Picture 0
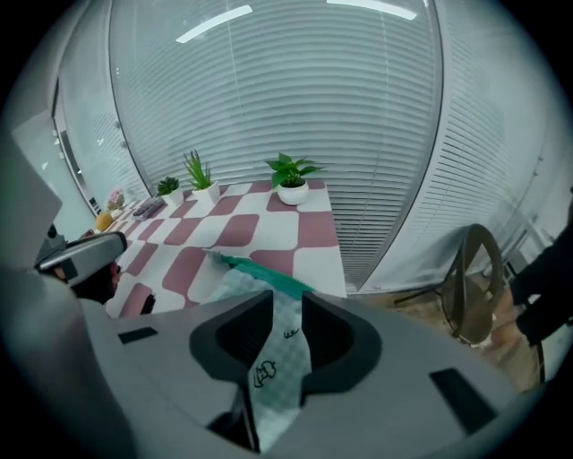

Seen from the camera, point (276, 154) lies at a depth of 0.348 meters.
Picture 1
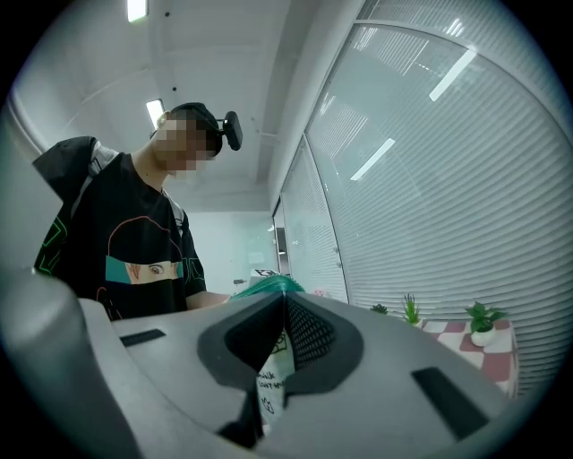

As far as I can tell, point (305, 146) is 1.280 meters from the camera.
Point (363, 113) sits 0.549 meters from the camera.
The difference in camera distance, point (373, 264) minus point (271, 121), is -1.283 meters.
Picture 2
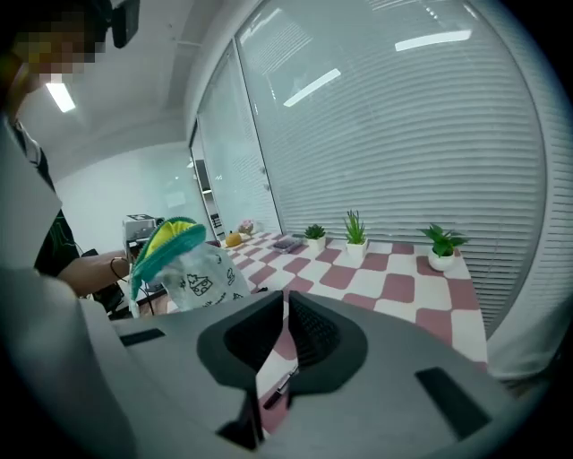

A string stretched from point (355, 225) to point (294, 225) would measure 0.387 meters.
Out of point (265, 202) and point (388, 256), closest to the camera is point (388, 256).
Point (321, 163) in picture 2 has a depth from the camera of 0.483 meters.
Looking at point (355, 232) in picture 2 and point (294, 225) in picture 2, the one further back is point (294, 225) in picture 2.
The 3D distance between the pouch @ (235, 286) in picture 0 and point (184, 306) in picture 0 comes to 0.081 meters.
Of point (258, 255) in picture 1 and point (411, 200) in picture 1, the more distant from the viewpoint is point (258, 255) in picture 1.
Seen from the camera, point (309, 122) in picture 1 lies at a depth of 1.144 meters.
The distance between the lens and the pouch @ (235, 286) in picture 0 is 0.140 meters.
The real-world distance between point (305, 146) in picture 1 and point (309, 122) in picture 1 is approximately 0.250 meters.
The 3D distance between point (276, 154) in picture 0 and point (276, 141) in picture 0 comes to 0.034 meters.
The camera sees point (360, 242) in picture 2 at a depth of 0.350 meters.
